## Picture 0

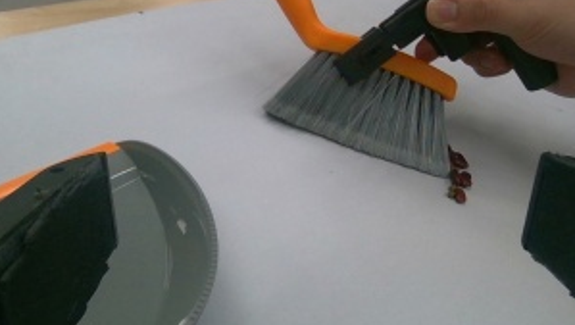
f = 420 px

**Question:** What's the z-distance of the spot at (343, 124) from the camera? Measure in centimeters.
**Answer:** ~31.3 centimeters

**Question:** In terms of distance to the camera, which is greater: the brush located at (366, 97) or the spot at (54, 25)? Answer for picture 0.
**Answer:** the spot at (54, 25)

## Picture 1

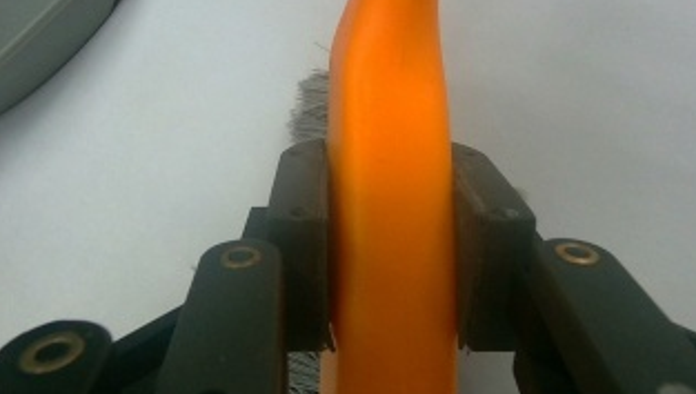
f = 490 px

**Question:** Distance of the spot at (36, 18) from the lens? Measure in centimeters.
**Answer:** ~18.1 centimeters

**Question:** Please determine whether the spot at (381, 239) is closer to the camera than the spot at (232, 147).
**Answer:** yes

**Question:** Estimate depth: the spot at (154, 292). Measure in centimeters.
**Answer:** ~16.2 centimeters

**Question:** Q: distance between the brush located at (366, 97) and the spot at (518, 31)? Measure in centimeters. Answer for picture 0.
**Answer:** ~10.4 centimeters

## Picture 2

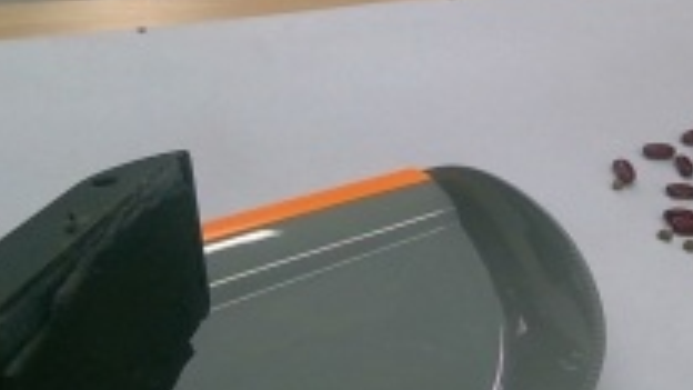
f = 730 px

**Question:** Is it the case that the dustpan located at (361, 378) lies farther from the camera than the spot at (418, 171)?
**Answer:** no

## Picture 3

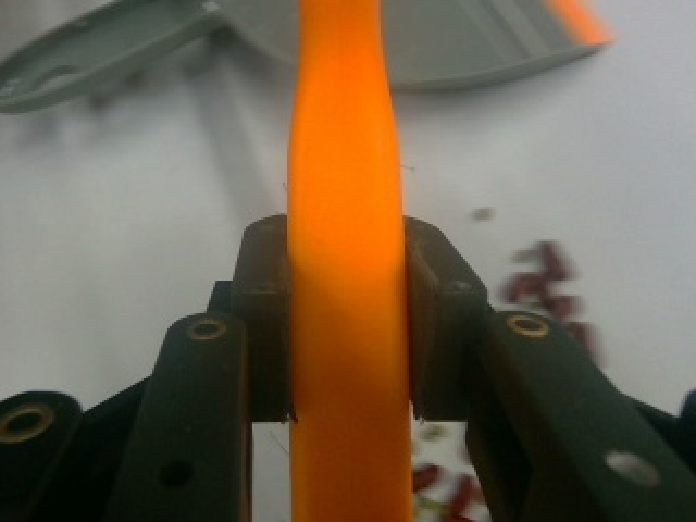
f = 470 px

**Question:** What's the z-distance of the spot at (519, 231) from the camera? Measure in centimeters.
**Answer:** ~19.9 centimeters

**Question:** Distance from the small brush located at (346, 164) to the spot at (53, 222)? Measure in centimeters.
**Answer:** ~18.1 centimeters

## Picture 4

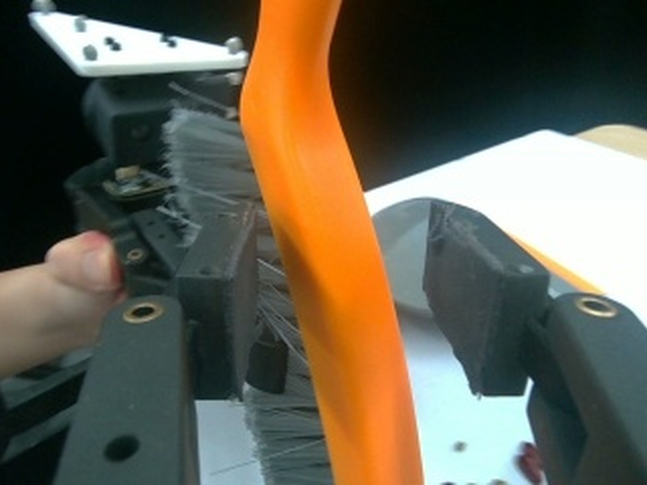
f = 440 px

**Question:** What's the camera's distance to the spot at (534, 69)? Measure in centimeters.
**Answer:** ~102.0 centimeters

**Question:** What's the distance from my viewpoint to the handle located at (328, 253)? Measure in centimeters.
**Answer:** ~8.3 centimeters

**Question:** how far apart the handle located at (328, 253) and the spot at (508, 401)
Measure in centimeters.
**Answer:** ~22.9 centimeters

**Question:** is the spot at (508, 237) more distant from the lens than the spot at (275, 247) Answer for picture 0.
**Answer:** yes

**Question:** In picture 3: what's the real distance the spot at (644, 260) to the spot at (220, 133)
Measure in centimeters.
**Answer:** ~18.4 centimeters

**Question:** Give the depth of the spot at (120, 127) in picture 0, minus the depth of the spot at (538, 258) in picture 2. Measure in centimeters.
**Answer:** 5.2 centimeters

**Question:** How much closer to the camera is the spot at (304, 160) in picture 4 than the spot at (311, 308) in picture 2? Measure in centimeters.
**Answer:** 15.4 centimeters

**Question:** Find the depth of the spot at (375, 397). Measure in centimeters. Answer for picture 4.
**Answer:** ~8.7 centimeters

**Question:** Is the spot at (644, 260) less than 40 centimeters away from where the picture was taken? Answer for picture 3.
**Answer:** yes

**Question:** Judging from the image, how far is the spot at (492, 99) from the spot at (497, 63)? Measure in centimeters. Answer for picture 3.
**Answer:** ~1.5 centimeters

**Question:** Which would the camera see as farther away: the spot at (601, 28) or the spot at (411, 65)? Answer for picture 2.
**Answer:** the spot at (601, 28)

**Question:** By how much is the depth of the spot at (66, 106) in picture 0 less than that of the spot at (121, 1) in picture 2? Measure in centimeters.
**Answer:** 17.9 centimeters

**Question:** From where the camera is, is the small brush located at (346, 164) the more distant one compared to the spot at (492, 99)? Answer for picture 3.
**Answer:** no

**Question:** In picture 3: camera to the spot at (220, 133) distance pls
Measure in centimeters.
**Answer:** ~21.2 centimeters

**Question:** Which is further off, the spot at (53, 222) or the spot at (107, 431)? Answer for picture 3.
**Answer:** the spot at (53, 222)

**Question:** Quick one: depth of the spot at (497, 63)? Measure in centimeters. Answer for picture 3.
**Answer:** ~21.4 centimeters

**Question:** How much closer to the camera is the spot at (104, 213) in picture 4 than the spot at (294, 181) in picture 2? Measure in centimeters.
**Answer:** 12.1 centimeters

